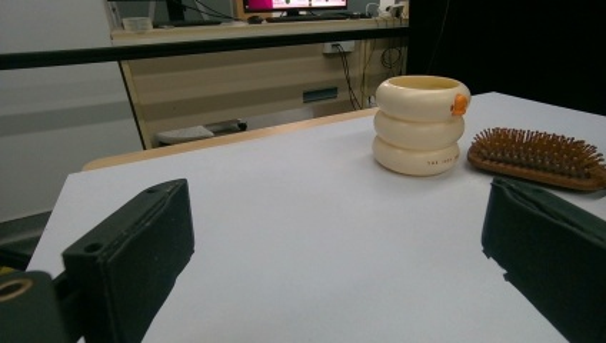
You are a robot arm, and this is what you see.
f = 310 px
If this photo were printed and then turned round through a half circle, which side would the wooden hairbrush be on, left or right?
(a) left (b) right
(a)
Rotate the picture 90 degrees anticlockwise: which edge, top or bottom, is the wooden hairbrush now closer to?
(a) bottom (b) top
(b)
